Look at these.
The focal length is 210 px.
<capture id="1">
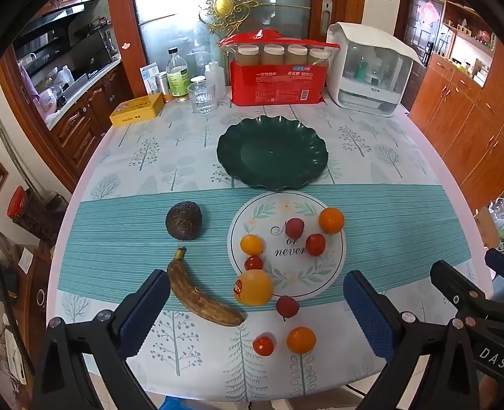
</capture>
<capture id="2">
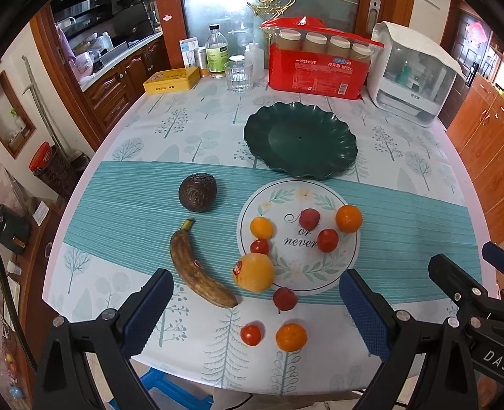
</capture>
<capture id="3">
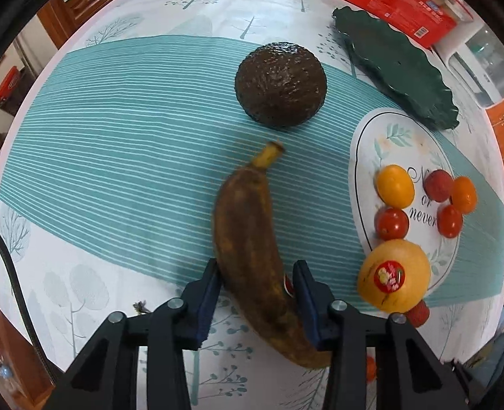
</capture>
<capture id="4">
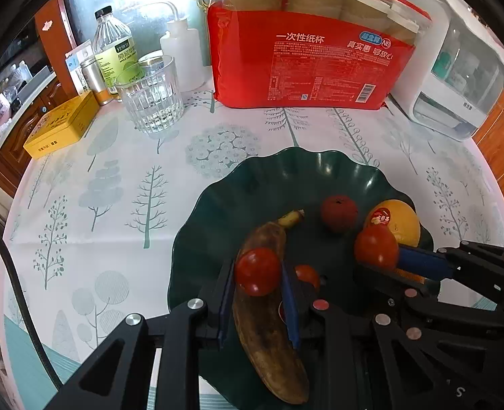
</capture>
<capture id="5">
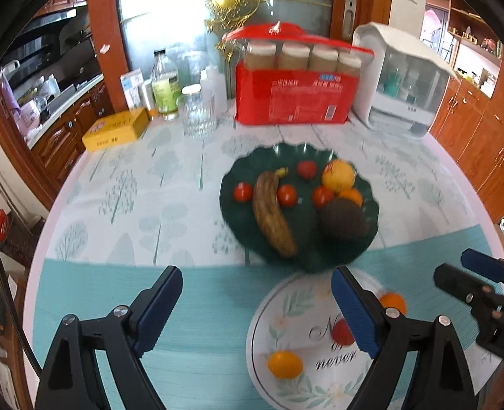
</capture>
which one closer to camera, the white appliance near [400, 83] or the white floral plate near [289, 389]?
The white floral plate

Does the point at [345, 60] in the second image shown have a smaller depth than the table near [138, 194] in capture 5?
No

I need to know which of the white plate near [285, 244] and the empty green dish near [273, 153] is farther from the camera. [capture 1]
The empty green dish

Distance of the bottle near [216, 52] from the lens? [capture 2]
About 53.0 centimeters

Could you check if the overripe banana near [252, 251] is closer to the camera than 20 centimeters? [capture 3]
Yes

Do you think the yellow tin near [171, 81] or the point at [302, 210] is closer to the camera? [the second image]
The point at [302, 210]

